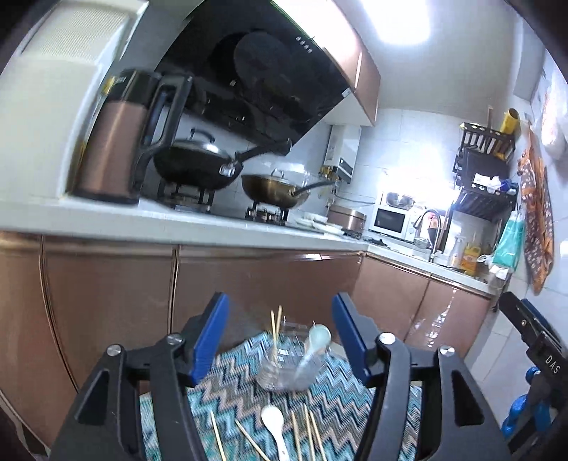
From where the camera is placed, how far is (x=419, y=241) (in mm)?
1489

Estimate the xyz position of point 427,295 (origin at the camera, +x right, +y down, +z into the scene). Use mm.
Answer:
(857, 334, 1027)

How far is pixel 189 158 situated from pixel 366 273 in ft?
3.852

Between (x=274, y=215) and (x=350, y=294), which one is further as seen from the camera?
(x=350, y=294)

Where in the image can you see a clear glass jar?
(284, 369)

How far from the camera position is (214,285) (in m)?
0.464

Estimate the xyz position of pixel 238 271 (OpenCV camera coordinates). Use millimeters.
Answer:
(-101, 78, 511)

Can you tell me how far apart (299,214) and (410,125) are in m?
1.392

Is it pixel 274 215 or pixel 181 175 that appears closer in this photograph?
pixel 181 175

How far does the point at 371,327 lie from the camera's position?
0.286ft

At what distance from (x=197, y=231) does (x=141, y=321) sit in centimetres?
21.6

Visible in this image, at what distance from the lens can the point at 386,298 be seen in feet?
3.901

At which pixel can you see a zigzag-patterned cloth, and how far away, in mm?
[231, 390], 386 mm

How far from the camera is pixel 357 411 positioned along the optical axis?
0.374m

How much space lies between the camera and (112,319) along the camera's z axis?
11.37 inches

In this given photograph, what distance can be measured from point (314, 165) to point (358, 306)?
109.0 cm

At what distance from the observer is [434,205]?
4.853 feet

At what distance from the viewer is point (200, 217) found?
43.3 cm

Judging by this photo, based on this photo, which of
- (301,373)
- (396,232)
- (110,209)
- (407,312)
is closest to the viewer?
(110,209)
